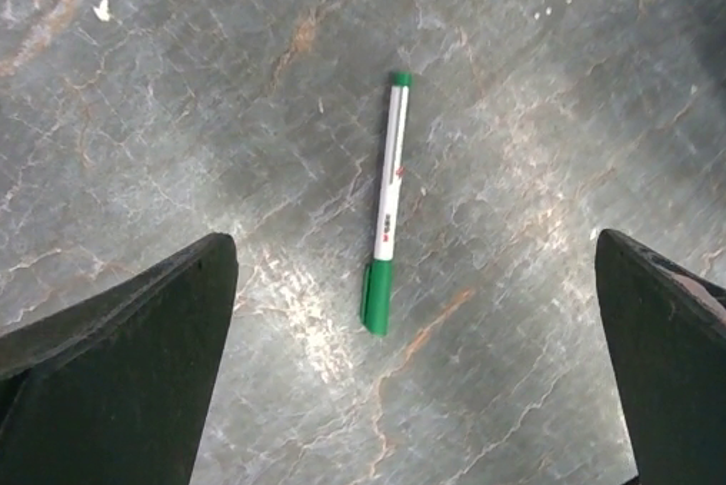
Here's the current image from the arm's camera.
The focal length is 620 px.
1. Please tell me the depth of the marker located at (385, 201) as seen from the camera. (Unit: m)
Approximately 0.328 metres
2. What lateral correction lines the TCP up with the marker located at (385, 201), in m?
Left by 0.016 metres
